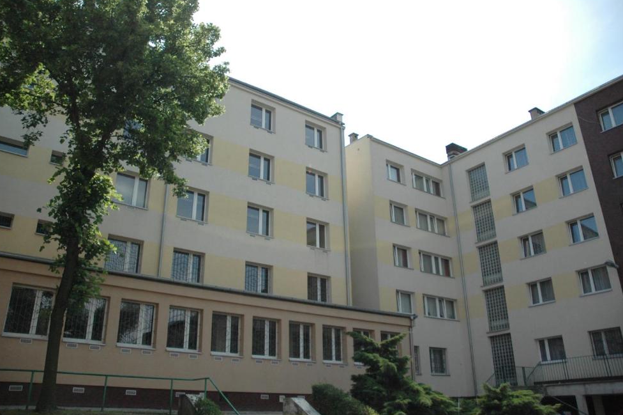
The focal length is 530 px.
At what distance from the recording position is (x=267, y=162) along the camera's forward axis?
27768 millimetres

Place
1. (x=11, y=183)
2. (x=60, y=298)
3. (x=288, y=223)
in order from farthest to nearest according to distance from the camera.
(x=288, y=223) → (x=11, y=183) → (x=60, y=298)

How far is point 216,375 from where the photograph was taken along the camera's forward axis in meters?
19.4

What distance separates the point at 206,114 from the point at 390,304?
17222mm

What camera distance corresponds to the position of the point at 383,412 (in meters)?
17.5

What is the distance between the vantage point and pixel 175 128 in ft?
49.9

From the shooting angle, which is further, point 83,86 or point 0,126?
point 0,126

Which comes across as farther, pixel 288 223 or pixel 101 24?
pixel 288 223

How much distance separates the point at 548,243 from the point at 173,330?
68.7ft

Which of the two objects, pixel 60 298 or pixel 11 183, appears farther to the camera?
pixel 11 183

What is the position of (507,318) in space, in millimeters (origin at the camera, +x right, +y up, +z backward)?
(11266, -6361, -30815)

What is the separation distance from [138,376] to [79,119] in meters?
8.12

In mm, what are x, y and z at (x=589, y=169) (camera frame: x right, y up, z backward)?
(14780, 2036, -28506)

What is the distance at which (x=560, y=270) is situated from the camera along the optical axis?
28.6m

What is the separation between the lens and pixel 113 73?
14589 millimetres

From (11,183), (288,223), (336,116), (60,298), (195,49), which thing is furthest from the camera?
(336,116)

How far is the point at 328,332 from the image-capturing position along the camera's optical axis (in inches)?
921

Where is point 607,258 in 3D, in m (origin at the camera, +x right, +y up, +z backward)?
(14.64, -2.52, -26.48)

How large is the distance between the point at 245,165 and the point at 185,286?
337 inches

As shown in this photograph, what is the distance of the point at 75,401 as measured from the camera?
54.0 ft

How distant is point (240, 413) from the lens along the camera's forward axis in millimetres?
19087

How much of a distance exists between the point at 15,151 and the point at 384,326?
17.5 m

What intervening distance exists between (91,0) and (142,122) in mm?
3441
